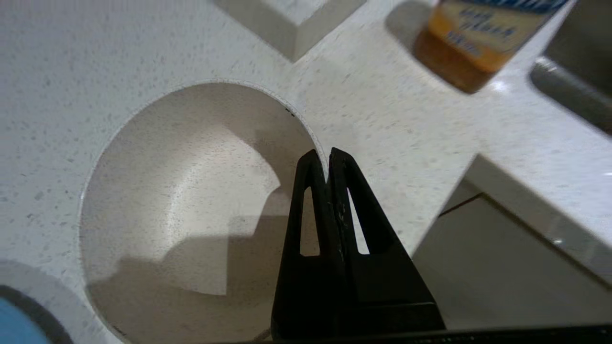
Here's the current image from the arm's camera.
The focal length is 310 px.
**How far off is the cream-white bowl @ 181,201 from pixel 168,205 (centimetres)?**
0.7 cm

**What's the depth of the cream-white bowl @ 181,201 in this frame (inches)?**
6.9 in

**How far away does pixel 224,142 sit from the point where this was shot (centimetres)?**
17.5 cm

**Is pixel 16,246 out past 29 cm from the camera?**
no

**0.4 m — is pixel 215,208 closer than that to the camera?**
yes

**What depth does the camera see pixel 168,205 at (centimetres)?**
17.5 cm

